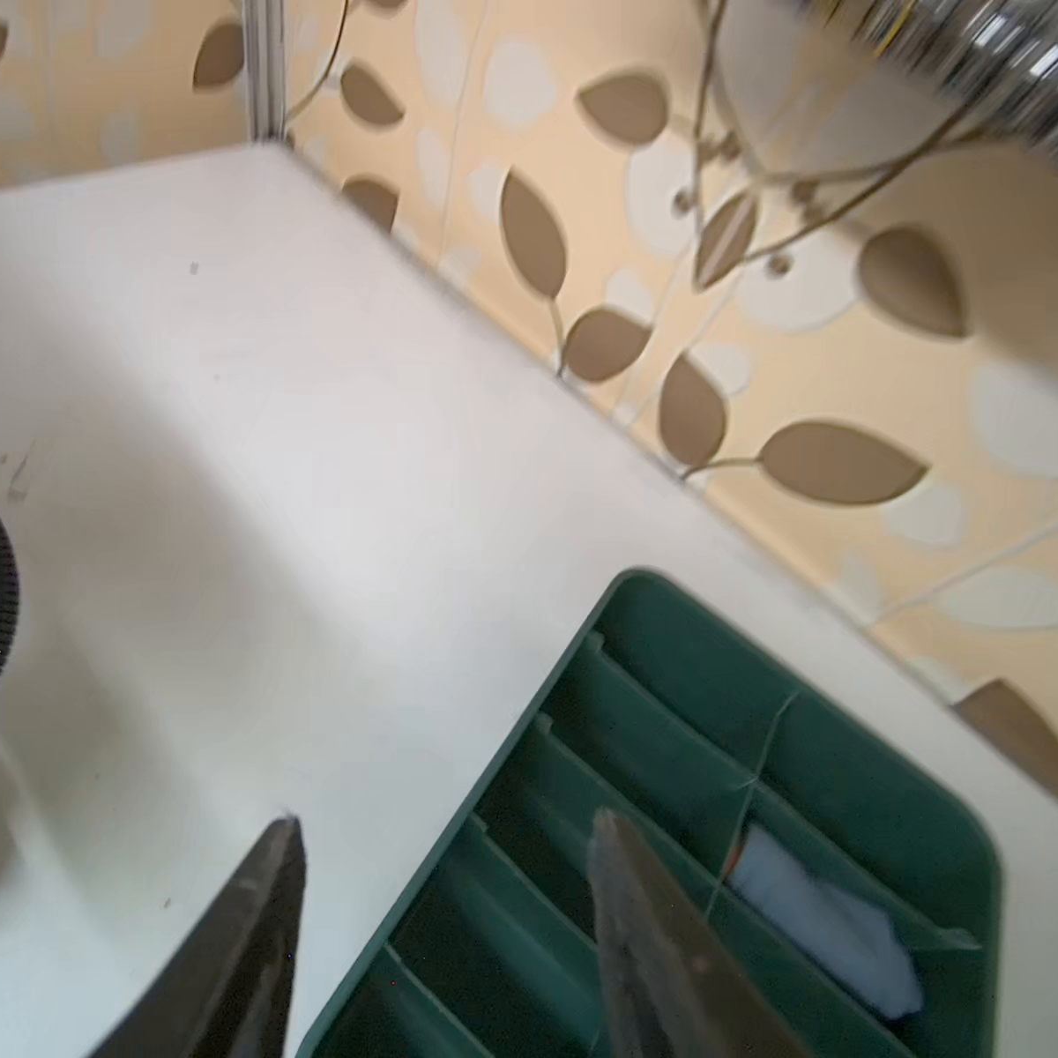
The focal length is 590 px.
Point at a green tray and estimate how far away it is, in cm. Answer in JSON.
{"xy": [622, 587], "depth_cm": 36.4}
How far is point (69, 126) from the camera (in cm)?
65.0
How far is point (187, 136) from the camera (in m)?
0.744
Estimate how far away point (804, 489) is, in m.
0.498
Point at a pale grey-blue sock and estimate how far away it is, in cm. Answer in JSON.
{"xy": [824, 924], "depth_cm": 29.3}
